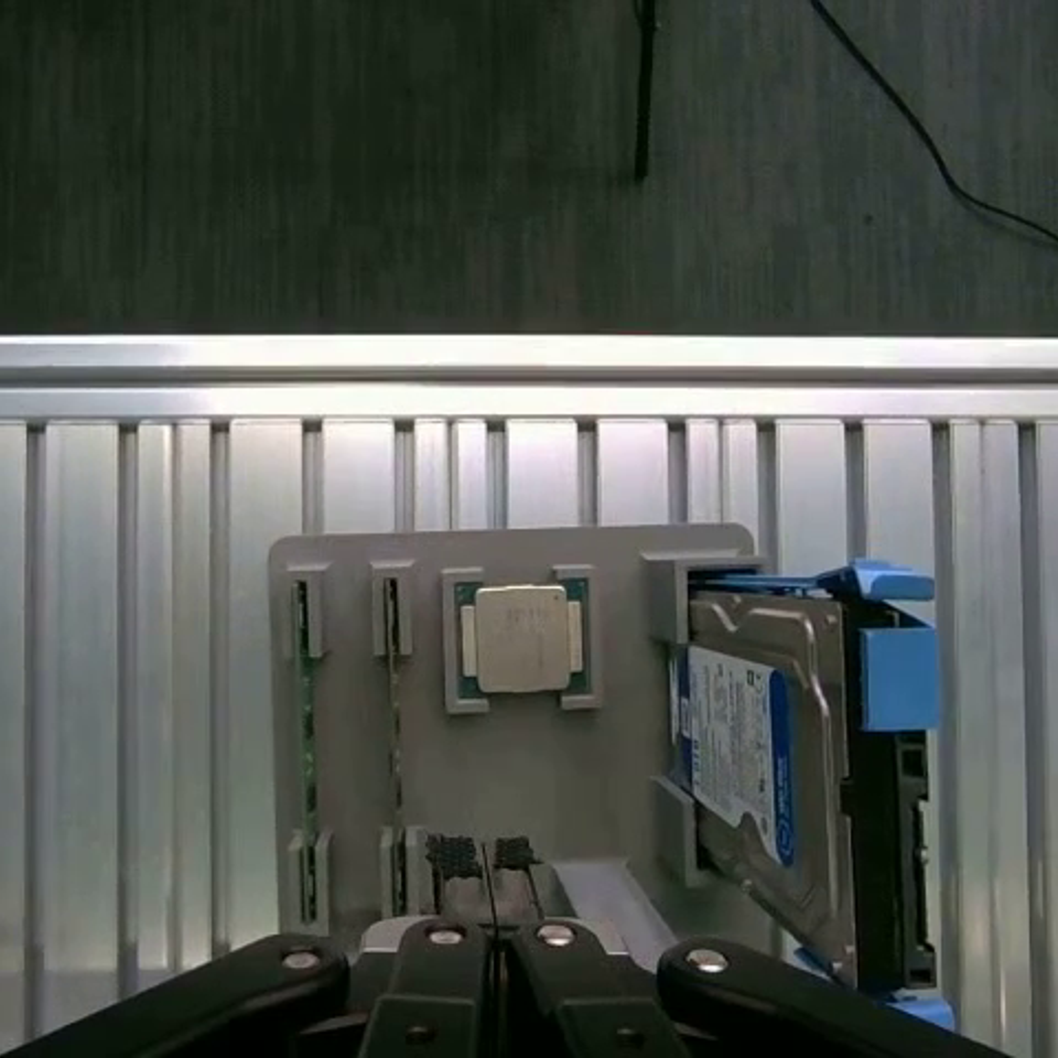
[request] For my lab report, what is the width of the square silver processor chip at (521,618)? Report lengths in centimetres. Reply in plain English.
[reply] The square silver processor chip at (521,618) is roughly 3.9 cm across.
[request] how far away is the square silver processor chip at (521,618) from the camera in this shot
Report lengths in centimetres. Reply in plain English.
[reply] The picture puts the square silver processor chip at (521,618) at a depth of 35.5 cm.
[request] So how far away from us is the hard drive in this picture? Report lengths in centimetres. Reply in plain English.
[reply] The z-distance from the camera to the hard drive is 24.2 cm.
